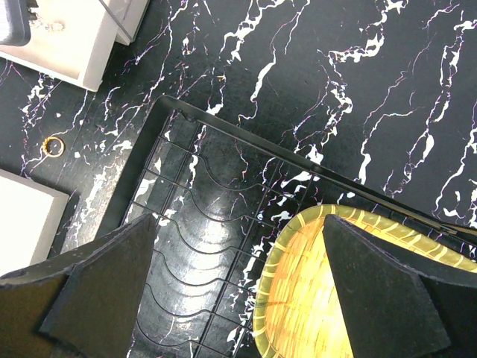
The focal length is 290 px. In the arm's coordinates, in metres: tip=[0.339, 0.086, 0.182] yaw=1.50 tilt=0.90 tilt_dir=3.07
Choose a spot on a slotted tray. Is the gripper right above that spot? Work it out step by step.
Slotted tray: at (220, 189)
Going straight down, the gripper lands at: (239, 205)
Error right in the image ≈ -0.020 m
Error up in the image ≈ 0.018 m
Image right, in the arm's axes = (cos(yaw), sin(yaw)) = (cos(1.50), sin(1.50)) = (0.071, 0.997)
Image up, in the arm's axes = (-sin(yaw), cos(yaw)) = (-0.997, 0.071)
Move = error right · image right + error up · image up = -0.020 · (0.071, 0.997) + 0.018 · (-0.997, 0.071) = (-0.019, -0.019) m
Target = tip + move = (0.339, 0.086) + (-0.019, -0.019) = (0.320, 0.067) m
Distance to move = √((-0.019)² + (-0.019)²) = 0.027 m
Lined up (within 0.02 m)? 0.027 ≥ 0.02, so no
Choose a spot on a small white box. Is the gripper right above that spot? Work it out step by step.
Small white box: at (32, 208)
Going straight down, the gripper lands at: (239, 205)
Error right in the image ≈ -0.218 m
Error up in the image ≈ -0.001 m
Image right, in the arm's axes = (cos(yaw), sin(yaw)) = (cos(1.50), sin(1.50)) = (0.071, 0.997)
Image up, in the arm's axes = (-sin(yaw), cos(yaw)) = (-0.997, 0.071)
Move = error right · image right + error up · image up = -0.218 · (0.071, 0.997) + (-0.001) · (-0.997, 0.071) = (-0.014, -0.217) m
Target = tip + move = (0.339, 0.086) + (-0.014, -0.217) = (0.325, -0.131) m
Distance to move = √((-0.014)² + (-0.217)²) = 0.217 m
Lined up (within 0.02 m)? 0.217 ≥ 0.02, so no
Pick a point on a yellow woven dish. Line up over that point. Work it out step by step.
Yellow woven dish: at (299, 322)
Going straight down, the gripper lands at: (239, 205)
Error right in the image ≈ 0.057 m
Error up in the image ≈ -0.113 m
Image right, in the arm's axes = (cos(yaw), sin(yaw)) = (cos(1.50), sin(1.50)) = (0.071, 0.997)
Image up, in the arm's axes = (-sin(yaw), cos(yaw)) = (-0.997, 0.071)
Move = error right · image right + error up · image up = 0.057 · (0.071, 0.997) + (-0.113) · (-0.997, 0.071) = (0.117, 0.049) m
Target = tip + move = (0.339, 0.086) + (0.117, 0.049) = (0.456, 0.135) m
Distance to move = √(0.117² + 0.049²) = 0.127 m
Lined up to begin with (within 0.02 m)? 0.127 ≥ 0.02, so no
